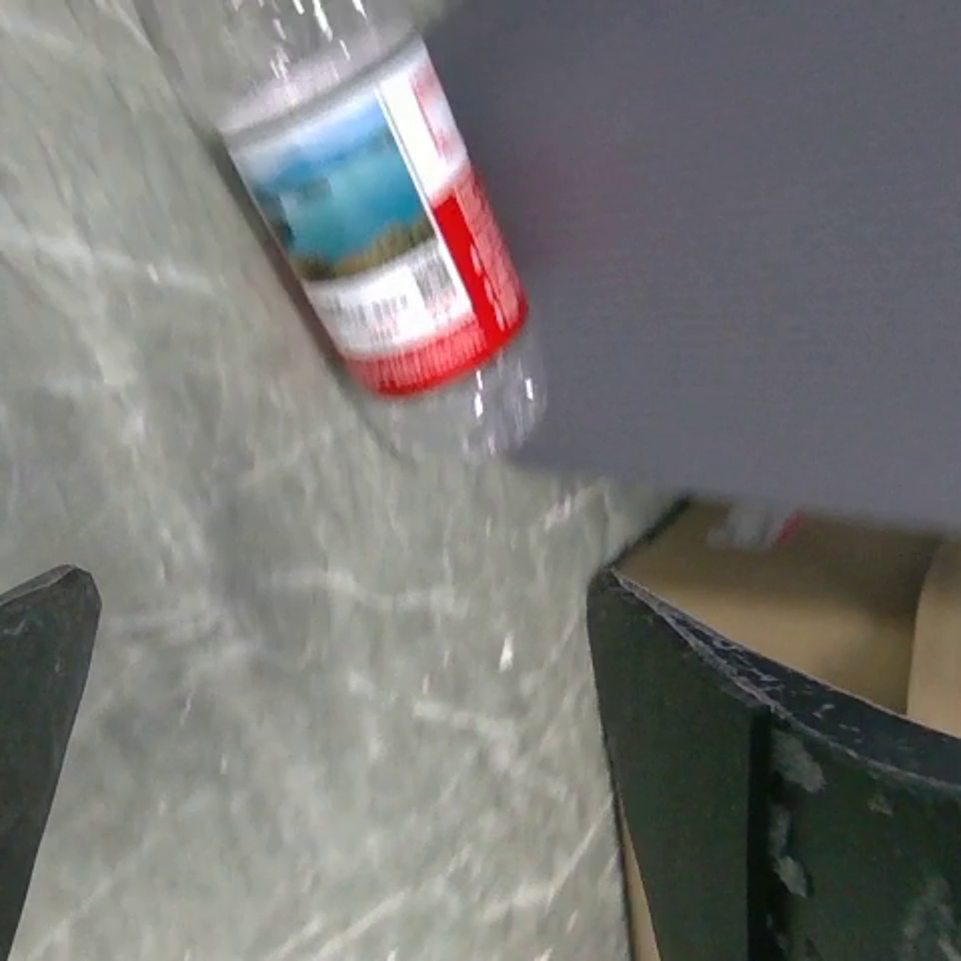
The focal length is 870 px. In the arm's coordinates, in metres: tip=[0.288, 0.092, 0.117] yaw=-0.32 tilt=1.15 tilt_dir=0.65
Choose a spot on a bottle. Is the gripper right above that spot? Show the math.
Bottle: pixel (309, 89)
Spot straight below the gripper: (15, 542)
Error right in the picture: about 0.048 m
Error up in the picture: about 0.115 m
Picture right, in the arm's axes = (cos(yaw), sin(yaw)) = (cos(-0.32), sin(-0.32)) = (0.949, -0.315)
Picture up, in the arm's axes = (-sin(yaw), cos(yaw)) = (0.315, 0.949)
Move = error right * picture right + error up * picture up = 0.048 * (0.949, -0.315) + 0.115 * (0.315, 0.949) = (0.082, 0.094) m
Goal = tip + move = (0.288, 0.092) + (0.082, 0.094) = (0.370, 0.186) m
Length of the move = sqrt(0.082^2 + 0.094^2) = 0.125 m
Lined up (within 0.02 m)? 0.125 >= 0.02, so no
